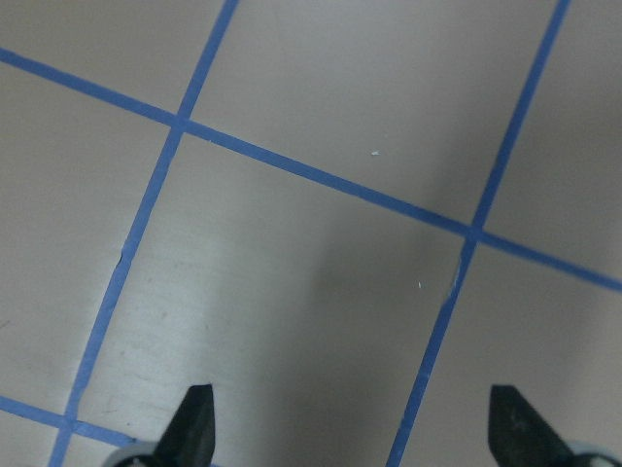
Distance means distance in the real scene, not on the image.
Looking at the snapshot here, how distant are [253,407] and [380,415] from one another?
0.355ft

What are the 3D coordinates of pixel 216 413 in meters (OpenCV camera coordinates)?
(-0.082, 0.150, 0.380)

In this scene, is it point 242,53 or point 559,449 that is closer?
point 559,449

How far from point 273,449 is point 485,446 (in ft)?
0.595

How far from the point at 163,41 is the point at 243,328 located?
0.247 meters

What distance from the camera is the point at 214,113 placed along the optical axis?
374mm

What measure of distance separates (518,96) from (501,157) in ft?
0.174

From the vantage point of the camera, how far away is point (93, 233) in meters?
0.374

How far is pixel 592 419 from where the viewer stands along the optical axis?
0.388 meters

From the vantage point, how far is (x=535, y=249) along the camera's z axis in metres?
0.383

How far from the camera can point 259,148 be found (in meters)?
0.375

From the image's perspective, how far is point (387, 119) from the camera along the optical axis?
37.8 centimetres

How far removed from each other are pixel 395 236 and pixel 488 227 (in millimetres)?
80

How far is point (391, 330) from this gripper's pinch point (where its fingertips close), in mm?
229

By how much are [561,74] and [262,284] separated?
308 millimetres

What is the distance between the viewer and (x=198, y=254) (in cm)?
37.6

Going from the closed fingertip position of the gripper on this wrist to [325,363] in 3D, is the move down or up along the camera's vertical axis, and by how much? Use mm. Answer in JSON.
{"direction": "down", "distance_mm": 51}

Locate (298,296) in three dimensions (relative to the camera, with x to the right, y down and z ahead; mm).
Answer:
(-12, 51, 379)

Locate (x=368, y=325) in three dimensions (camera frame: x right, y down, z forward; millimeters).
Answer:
(47, 76, 381)

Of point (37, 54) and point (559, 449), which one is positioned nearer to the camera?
point (559, 449)

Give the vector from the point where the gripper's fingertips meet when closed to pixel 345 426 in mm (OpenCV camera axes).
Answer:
(15, 105, 223)

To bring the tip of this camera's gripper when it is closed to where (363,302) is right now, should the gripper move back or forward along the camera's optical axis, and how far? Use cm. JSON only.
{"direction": "forward", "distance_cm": 22.0}

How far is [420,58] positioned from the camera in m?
0.377

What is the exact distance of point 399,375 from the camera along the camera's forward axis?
0.383 m
